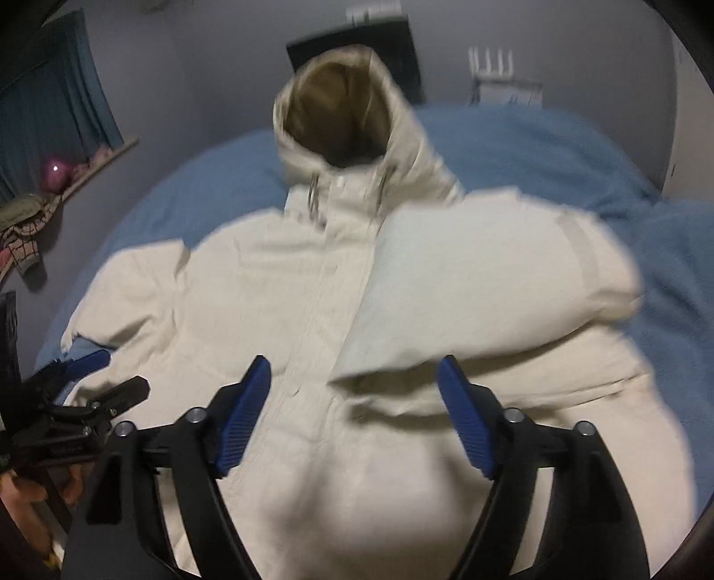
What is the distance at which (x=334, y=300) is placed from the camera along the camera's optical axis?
0.972ft

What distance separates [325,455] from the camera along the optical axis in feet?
0.598

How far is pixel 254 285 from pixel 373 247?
15.8 centimetres

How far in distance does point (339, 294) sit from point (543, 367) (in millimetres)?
216

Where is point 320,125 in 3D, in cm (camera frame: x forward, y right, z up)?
(40.7, -6.2, 28.1)

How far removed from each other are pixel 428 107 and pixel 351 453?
913 mm

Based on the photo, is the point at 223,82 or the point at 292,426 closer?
the point at 292,426

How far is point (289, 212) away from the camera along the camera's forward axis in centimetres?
40.4

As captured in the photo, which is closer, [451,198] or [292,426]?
[292,426]

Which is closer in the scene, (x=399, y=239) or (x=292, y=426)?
(x=292, y=426)

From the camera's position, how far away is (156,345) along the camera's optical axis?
0.259 m

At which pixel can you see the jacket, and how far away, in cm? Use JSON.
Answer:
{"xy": [268, 304], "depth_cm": 31.2}

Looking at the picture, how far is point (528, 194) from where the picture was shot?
33.5 centimetres

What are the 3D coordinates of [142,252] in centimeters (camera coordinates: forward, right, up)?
(38.0, -38.6, 6.6)

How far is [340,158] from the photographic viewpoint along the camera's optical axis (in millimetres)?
457

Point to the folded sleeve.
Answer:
(482,286)

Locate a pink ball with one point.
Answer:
(56, 174)

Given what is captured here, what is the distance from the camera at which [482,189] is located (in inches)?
14.35

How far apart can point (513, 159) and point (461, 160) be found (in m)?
0.101

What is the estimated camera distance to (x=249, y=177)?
23.85 inches
